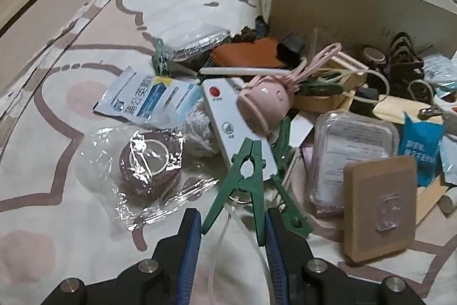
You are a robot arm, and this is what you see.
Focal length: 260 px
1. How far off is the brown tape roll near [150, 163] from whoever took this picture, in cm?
It's 18.1 centimeters away.
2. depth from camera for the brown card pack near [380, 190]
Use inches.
Approximately 6.5 inches.
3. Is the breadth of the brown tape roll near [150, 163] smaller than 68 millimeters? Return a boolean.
true
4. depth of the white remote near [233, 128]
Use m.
Roughly 0.190 meters.
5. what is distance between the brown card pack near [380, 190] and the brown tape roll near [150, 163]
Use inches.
roughly 6.5 inches
